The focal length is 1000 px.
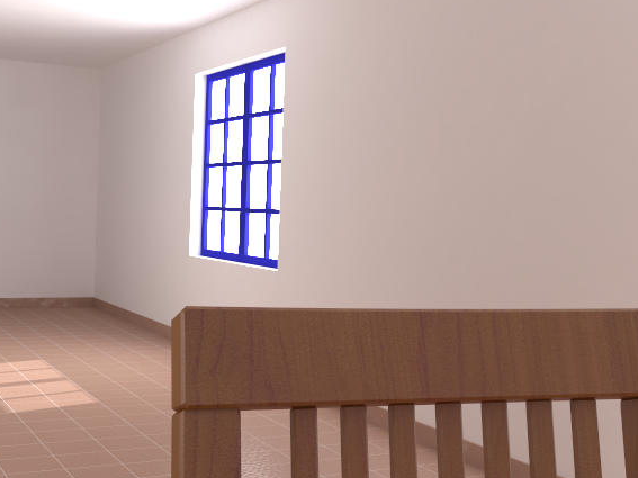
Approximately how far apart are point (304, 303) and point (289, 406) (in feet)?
18.0

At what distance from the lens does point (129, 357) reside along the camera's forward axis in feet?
23.8

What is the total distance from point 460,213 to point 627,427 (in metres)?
3.94

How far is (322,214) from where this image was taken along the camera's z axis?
584cm

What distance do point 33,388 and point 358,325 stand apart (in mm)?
5684

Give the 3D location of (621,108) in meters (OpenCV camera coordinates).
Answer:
(1.12, -0.48, 3.64)

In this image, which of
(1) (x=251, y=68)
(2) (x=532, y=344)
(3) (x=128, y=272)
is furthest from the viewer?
(3) (x=128, y=272)

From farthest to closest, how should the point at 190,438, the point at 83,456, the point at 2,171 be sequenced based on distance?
the point at 2,171, the point at 83,456, the point at 190,438

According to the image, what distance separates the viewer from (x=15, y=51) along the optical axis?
31.2 ft

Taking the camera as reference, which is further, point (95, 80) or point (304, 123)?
point (95, 80)

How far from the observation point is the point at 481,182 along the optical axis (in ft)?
14.5

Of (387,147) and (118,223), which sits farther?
(118,223)

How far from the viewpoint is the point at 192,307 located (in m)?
0.55

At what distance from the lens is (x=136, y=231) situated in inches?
365

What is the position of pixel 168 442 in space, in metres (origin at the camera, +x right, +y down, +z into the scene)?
(-0.70, 0.95, 4.71)

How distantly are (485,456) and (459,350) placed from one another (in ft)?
0.23

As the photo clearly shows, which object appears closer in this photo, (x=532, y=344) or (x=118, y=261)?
(x=532, y=344)

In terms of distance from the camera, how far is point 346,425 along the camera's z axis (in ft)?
1.92

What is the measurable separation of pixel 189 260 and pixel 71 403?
2.51 meters

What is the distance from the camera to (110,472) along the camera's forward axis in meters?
4.15

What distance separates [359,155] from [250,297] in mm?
1738

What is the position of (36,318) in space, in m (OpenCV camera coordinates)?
(-2.61, 0.74, 9.39)

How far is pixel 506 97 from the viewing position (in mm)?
4264
